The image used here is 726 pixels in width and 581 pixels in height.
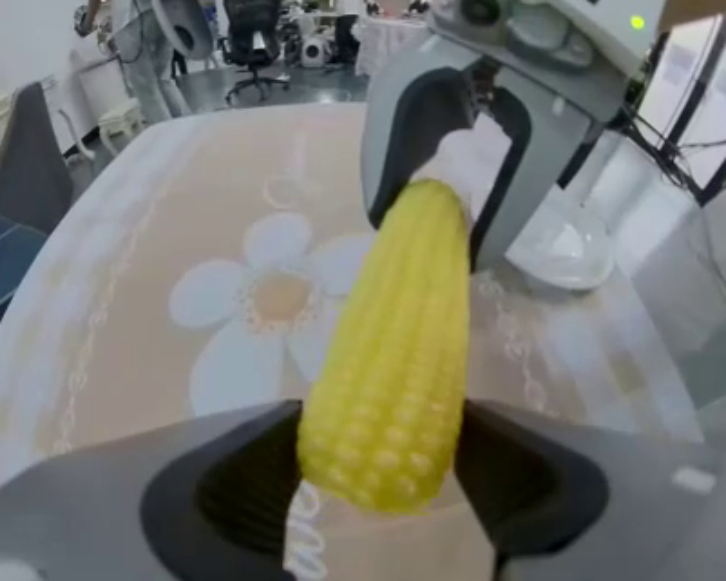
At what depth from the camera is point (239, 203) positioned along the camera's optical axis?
0.248 m

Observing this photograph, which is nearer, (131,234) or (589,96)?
(589,96)

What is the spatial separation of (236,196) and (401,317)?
244 millimetres

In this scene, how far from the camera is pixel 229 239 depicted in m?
0.220

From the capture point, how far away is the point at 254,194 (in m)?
0.257

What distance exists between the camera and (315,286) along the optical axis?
0.197 meters

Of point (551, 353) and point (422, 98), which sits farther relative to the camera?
point (551, 353)

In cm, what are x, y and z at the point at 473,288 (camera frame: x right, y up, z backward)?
(8.5, 0.1, -20.0)

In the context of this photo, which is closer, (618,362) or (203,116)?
(618,362)

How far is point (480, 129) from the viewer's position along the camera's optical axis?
382 mm

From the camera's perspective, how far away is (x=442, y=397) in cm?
7.4

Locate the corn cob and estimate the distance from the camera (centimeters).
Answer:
[397,344], 7.9 centimeters

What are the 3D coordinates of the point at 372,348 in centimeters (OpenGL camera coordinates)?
(0.3, -1.7, -7.9)

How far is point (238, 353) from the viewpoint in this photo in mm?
165

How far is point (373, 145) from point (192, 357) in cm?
17.0

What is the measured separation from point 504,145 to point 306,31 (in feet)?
17.717

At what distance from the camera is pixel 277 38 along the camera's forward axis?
2.058 meters

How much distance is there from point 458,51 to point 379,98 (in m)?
0.045
